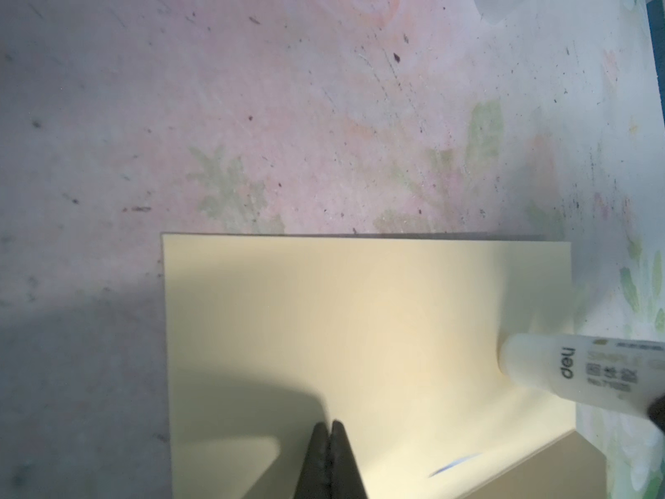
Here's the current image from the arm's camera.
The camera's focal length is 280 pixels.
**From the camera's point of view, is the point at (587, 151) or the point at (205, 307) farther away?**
The point at (587, 151)

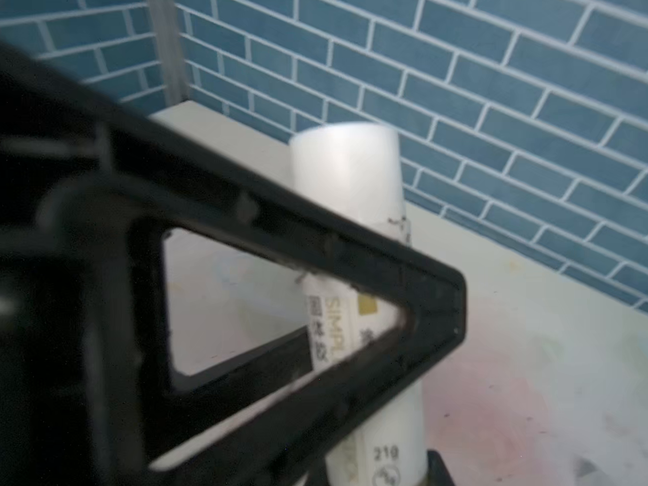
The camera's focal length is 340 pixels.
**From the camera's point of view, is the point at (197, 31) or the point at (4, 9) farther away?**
The point at (197, 31)

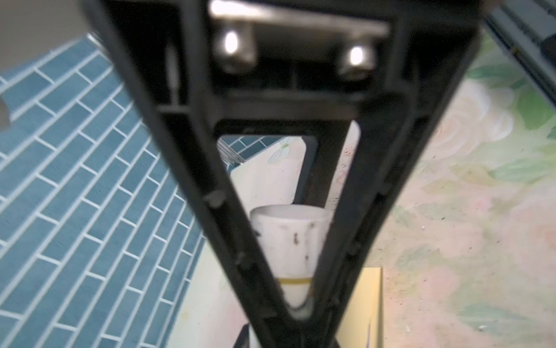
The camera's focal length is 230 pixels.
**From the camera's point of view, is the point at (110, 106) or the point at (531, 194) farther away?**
The point at (110, 106)

